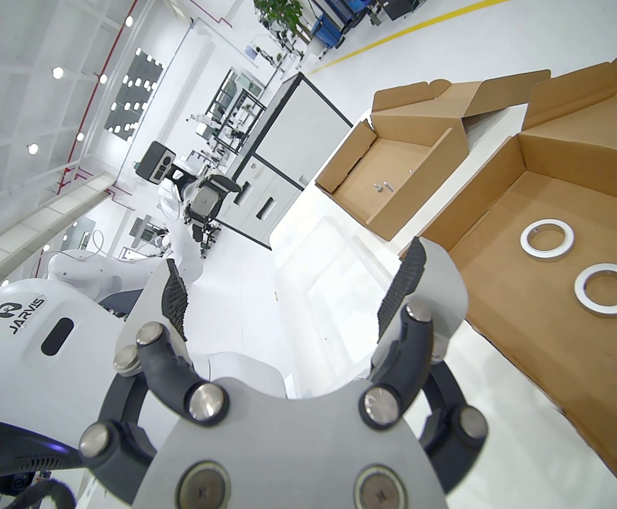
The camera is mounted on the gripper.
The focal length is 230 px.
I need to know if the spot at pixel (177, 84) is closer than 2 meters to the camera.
no
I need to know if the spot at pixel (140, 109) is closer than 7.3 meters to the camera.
yes
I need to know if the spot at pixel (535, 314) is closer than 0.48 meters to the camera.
yes
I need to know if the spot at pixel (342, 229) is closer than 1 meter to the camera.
yes
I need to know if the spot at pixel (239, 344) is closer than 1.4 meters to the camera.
no
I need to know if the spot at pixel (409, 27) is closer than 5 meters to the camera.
yes
